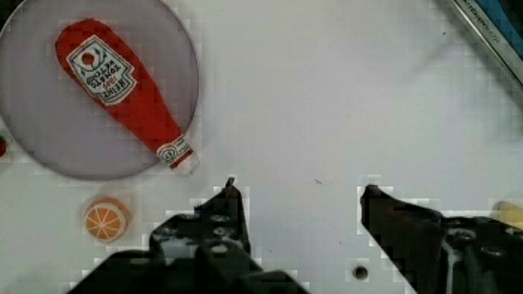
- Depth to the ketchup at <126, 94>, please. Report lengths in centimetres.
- 50.8 centimetres
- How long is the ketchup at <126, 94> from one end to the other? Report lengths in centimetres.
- 21.1 centimetres
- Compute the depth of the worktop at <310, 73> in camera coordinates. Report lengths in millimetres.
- 554 millimetres
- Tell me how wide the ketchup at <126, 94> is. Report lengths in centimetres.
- 5.8 centimetres
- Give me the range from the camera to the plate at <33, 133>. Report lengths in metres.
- 0.551 metres
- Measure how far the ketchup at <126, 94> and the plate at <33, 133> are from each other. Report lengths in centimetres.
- 13.3 centimetres
